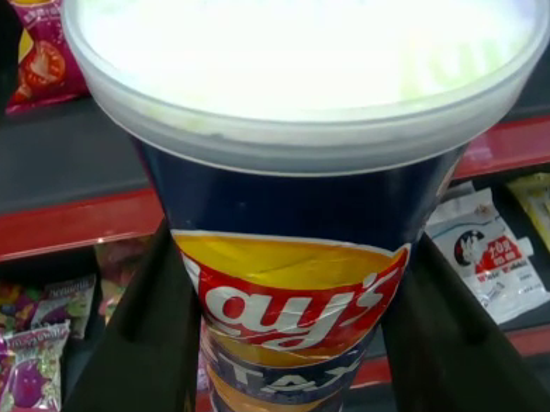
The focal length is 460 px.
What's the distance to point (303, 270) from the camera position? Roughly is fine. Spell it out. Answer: seven centimetres
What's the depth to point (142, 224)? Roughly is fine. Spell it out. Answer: thirty-nine centimetres
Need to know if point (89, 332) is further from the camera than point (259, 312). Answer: yes
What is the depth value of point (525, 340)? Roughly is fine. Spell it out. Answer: seventy-two centimetres
